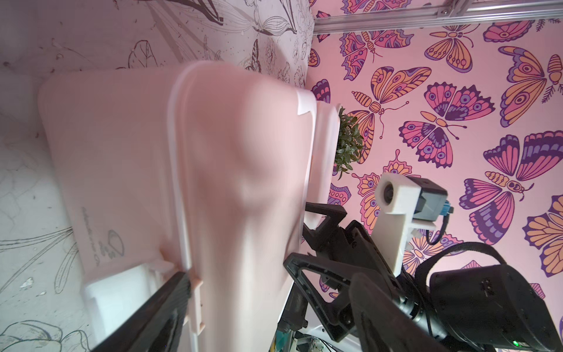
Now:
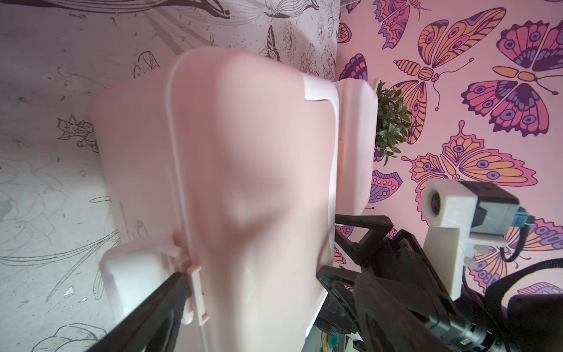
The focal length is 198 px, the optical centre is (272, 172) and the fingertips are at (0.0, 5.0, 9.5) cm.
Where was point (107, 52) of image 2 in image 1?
[105, 33]
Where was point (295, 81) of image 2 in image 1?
[292, 100]
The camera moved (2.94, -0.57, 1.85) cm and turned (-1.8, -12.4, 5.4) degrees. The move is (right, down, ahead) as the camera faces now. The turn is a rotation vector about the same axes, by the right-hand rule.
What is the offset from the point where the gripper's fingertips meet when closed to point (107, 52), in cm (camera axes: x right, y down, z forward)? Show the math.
Same point in image 1: (105, 33)
Lens distortion: small
Without the rotation = (105, 33) rotated by (1.8, 12.4, -5.4) degrees = (155, 57)
Parallax in x = 155 - 107 = 48 px
Pixels from centre = 155 - 272 = -117 px
Depth = (focal length * move right - pixels from centre * move ahead) / parallax = (198 * 2.94 - (-117) * 1.85) / 48 = (582.12 - (-216.45)) / 48 = 798.57 / 48 = 16.6 cm
Right of the camera ~ -13.9 cm
Down from the camera ~ -9.5 cm
Offset = (right, down, depth) - fingertips = (-13.9, -9.5, 16.6) - (0.0, 5.0, 9.5) = (-13.9, -14.5, 7.1) cm
If I closed now, would that point be between the fingertips? no
